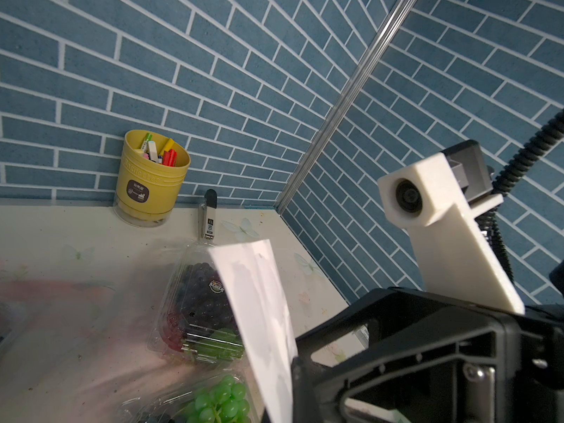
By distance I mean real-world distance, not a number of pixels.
Q: How far is pixel [57, 382] to pixel [515, 226]?
A: 860 millimeters.
Q: Work out how far pixel [191, 60] is from the camera's viewpoint.
A: 475 millimeters.
Q: Camera-to-pixel [57, 382] range?
A: 284 millimeters.
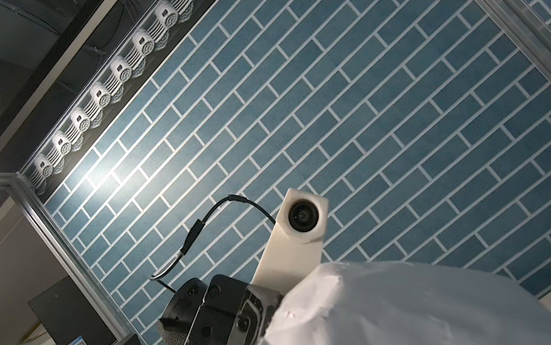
Q: How far is pixel [146, 319] to pixel [87, 95]?
A: 528 millimeters.
Q: Work out how far pixel [67, 178] is from the camera's viewpoint.
A: 720 millimeters.
Q: Camera-to-pixel [70, 221] range?
A: 720 millimeters.
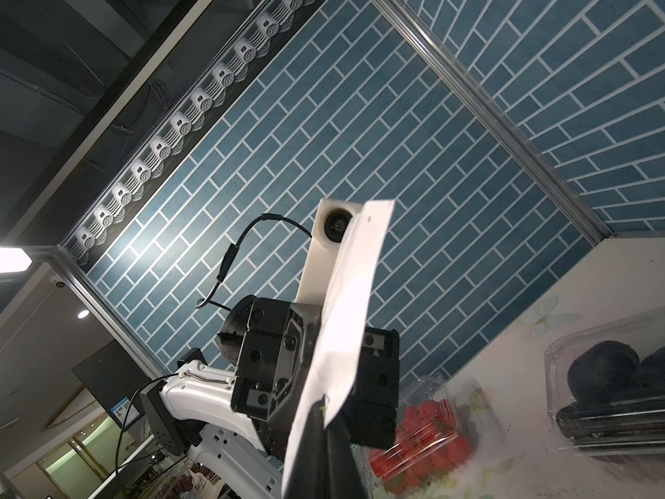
Q: How far is pixel [627, 474] to pixel [101, 265]?
A: 1053 millimeters.
Q: Work out how far pixel [557, 285] is from the camera's viewpoint.
A: 644 millimeters.
Q: Camera-to-pixel [607, 193] range?
A: 616 millimeters.
